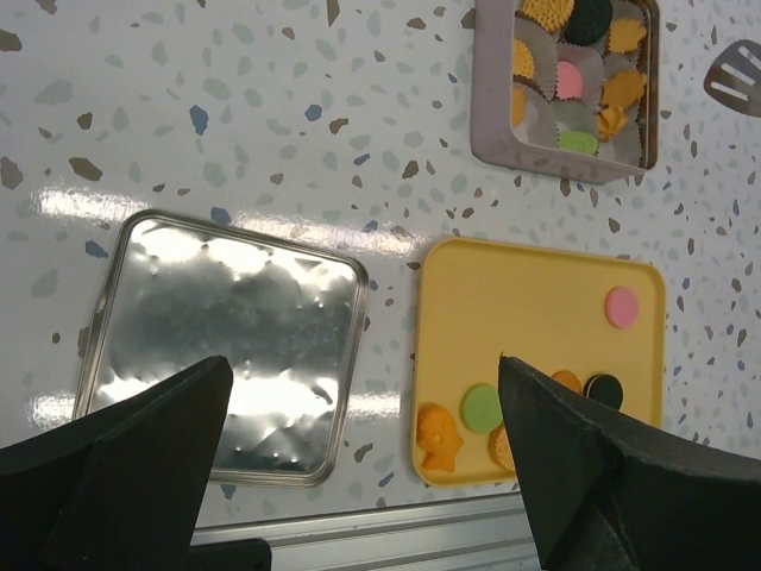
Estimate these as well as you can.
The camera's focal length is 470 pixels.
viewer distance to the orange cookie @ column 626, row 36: 46.9 cm.
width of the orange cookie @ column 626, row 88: 3.8 cm.
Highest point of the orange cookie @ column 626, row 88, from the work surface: 4.3 cm.
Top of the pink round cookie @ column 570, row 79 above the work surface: 1.9 cm.
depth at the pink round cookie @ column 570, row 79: 45.9 cm.
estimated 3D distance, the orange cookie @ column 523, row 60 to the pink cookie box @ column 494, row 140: 9.8 cm.
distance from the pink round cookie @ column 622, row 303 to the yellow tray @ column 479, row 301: 17.8 cm.
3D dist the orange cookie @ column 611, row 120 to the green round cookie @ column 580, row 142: 4.5 cm.
